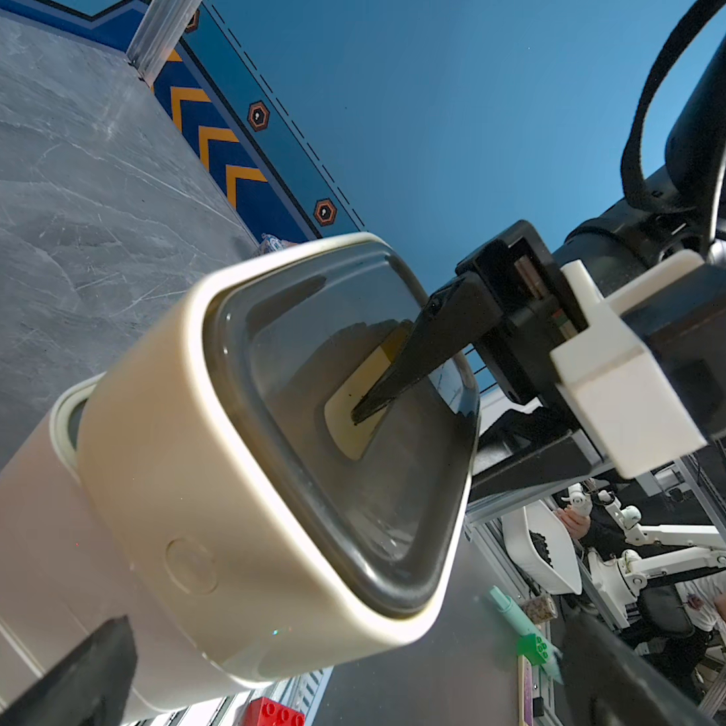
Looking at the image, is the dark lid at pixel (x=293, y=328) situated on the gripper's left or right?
left

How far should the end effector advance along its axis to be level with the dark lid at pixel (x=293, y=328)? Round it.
0.07 m

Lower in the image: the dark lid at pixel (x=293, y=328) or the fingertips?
the fingertips

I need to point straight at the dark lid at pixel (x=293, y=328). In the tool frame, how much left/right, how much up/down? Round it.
0.02 m to the left / 0.04 m up

